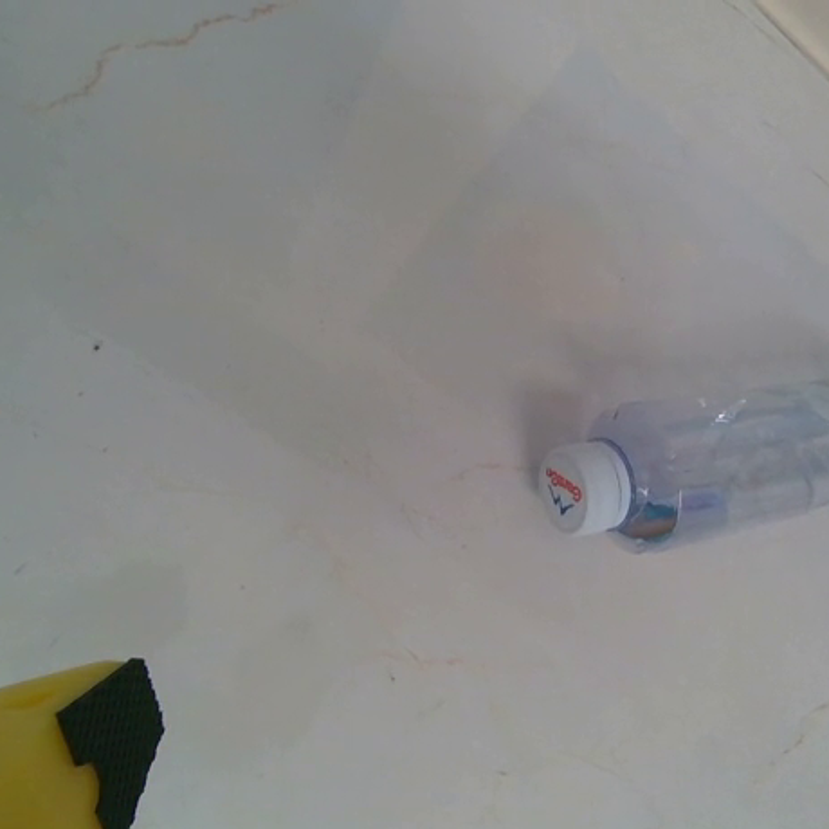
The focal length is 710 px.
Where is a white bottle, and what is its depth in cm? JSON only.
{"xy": [665, 473], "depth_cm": 23.9}
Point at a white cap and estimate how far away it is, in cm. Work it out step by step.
Position in the image: (586, 485)
Opposite edges: (577, 445), (595, 533)
Apparent size = sqrt((595 - 577)**2 + (533 - 445)**2) = 90 px
True size ~ 3.0 cm
Depth = focal length * true size / apparent size = 710 * 3.0 / 90 = 23.7 cm
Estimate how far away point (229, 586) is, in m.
0.217
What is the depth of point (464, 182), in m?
0.287
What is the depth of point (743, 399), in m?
0.280
